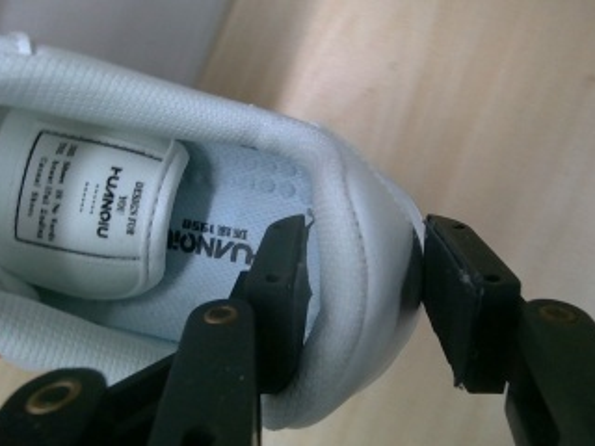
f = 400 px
<question>Tell me the distance from the camera to the surface at (13, 370).</question>
<answer>21.0 cm</answer>
<question>For this image, determine the depth of the surface at (103, 190).</question>
<answer>12.6 cm</answer>
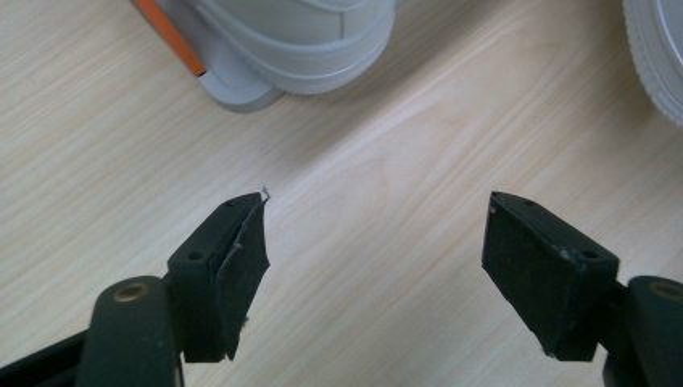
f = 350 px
<question>Tell me the distance from the camera to the surface at (477, 242).</question>
<answer>18.9 cm</answer>
<question>For this image, determine the depth of the surface at (522, 120).</question>
<answer>20.2 cm</answer>
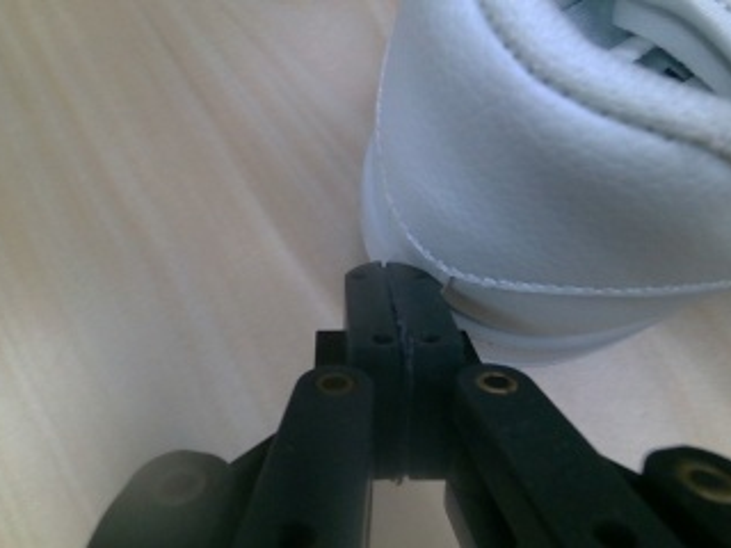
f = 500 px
<question>Tell me the distance from the camera to the surface at (471, 471).</question>
<answer>7.3 cm</answer>
<question>For this image, determine the depth of the surface at (444, 446).</question>
<answer>8.1 cm</answer>
